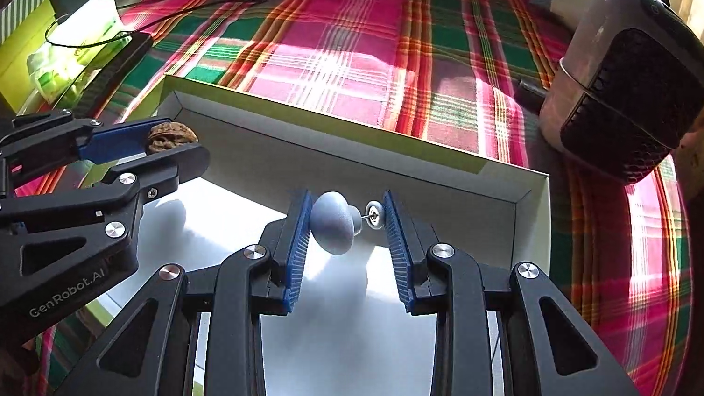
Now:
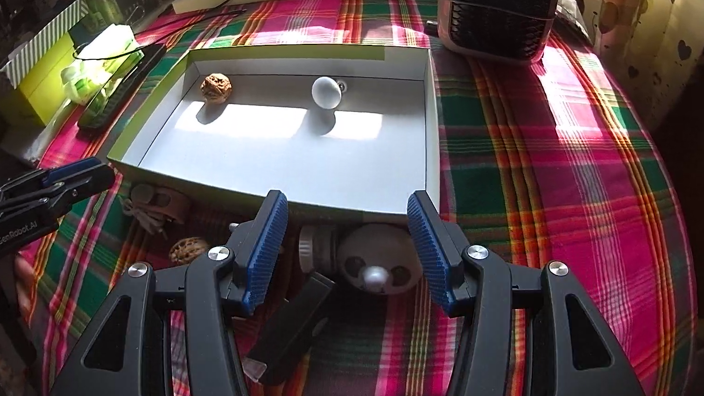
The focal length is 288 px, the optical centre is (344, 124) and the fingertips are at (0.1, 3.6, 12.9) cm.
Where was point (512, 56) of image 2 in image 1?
[613, 173]
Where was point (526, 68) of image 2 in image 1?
[619, 186]
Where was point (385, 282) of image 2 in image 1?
out of view
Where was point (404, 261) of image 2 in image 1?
out of view
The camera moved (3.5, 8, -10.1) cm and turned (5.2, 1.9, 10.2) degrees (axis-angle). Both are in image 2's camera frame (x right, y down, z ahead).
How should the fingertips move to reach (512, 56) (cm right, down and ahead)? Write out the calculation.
In image 1: (613, 173)
Lens distortion: too large to triangulate
Estimated depth ≈ 24.1 cm
Right of the camera ≈ 16.4 cm
Down from the camera ≈ -6.7 cm
Offset = (right, down, depth) − fingertips = (16.4, -6.7, 24.1) − (0.1, 3.6, 12.9) = (16.3, -10.3, 11.2) cm
Between the fingers? no
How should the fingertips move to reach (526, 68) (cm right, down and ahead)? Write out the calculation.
In image 1: (619, 186)
Lens distortion: too large to triangulate
Estimated depth ≈ 25.7 cm
Right of the camera ≈ 19.3 cm
Down from the camera ≈ -5.9 cm
Offset = (right, down, depth) − fingertips = (19.3, -5.9, 25.7) − (0.1, 3.6, 12.9) = (19.2, -9.5, 12.8) cm
Between the fingers? no
